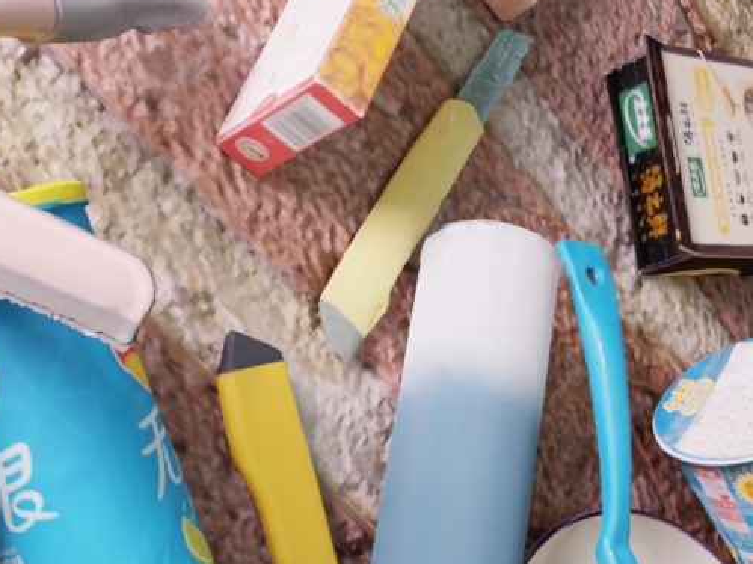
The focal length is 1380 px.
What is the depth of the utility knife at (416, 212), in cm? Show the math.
Edge pixels: (513, 30), (333, 348)
Physical size across the view ≈ 16.8 cm
Size in pixels = √((513 - 333)² + (348 - 30)²) = 365 px
Depth = focal length · physical size / size in pixels = 1380 · 16.8 / 365 = 63.5 cm
